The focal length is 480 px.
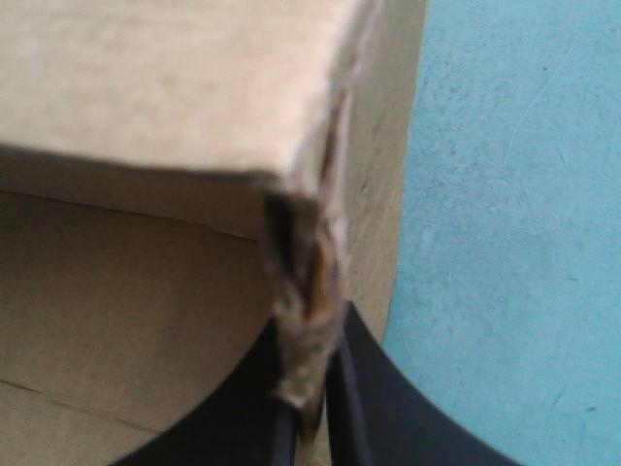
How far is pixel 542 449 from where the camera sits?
19.7 centimetres

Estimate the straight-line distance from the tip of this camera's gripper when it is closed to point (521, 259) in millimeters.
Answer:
142

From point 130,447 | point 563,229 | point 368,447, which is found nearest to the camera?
point 368,447

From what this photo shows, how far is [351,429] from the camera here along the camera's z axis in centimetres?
6.9

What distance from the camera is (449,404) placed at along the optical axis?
0.683ft

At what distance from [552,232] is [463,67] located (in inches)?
3.98

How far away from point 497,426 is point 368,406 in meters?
0.157

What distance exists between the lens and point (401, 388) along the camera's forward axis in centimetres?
8.1

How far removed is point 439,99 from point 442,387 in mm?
147

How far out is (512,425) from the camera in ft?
0.663

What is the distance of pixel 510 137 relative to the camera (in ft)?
0.811

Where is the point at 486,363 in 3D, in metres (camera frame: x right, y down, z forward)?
(0.078, 0.067, 0.212)

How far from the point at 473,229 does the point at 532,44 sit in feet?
0.370

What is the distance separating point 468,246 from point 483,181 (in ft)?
0.116

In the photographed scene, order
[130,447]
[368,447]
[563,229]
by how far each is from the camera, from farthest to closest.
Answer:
[563,229] > [130,447] > [368,447]

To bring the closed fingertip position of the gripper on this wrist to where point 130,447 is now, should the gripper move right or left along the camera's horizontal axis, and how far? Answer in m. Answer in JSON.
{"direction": "left", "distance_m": 0.071}

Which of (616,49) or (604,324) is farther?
(616,49)

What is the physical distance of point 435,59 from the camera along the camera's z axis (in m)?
0.269

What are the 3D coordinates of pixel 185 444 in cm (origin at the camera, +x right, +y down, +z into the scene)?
(-1.6, 3.0, 6.3)

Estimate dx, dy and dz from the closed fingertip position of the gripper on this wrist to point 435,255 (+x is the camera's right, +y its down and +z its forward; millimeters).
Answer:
(59, -10, 109)

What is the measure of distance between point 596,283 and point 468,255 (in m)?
0.055

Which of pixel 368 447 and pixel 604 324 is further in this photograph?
pixel 604 324

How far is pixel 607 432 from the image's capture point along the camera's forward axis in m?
0.196

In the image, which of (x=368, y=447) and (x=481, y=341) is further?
(x=481, y=341)

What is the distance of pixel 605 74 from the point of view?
25.2cm

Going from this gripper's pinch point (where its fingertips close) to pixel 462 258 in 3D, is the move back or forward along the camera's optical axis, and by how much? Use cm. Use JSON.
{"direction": "forward", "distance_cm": 10.7}

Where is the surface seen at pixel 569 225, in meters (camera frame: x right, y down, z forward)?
(0.122, 0.007, 0.228)
